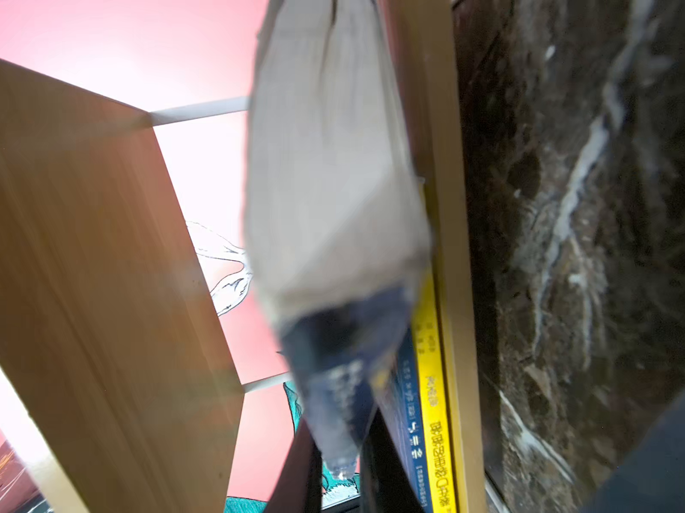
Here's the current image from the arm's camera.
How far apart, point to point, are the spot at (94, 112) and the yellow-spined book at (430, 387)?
~9.6 inches.
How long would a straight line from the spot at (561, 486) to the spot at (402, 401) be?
~3.1 inches.
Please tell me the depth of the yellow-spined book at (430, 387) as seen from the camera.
~5.4 inches.
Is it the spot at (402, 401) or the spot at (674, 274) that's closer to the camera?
The spot at (674, 274).
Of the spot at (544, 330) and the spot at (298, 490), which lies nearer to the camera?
The spot at (298, 490).
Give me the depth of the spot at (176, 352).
~8.4 inches.
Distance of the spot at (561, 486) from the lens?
~5.3 inches.
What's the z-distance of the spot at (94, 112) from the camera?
~6.9 inches.
